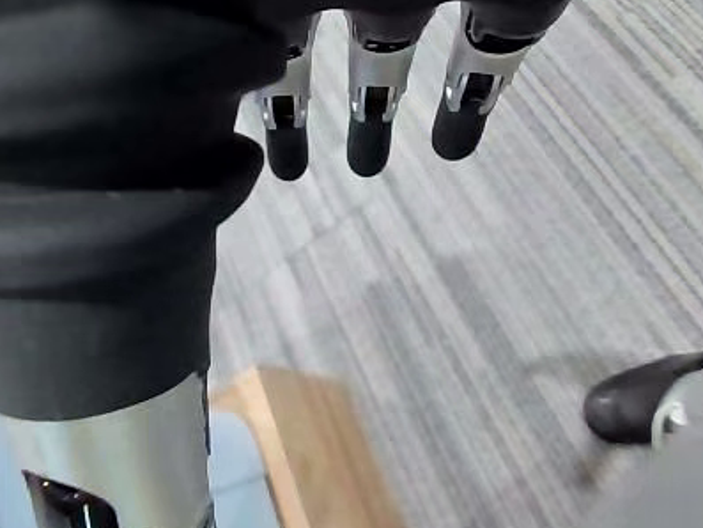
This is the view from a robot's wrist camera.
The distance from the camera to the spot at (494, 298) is 609 millimeters.
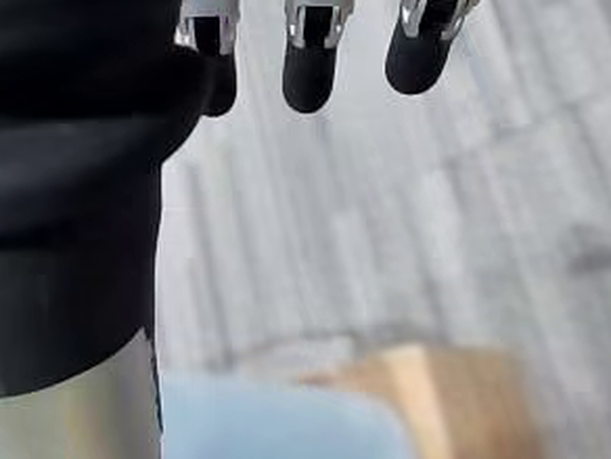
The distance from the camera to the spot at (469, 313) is 640 millimeters.
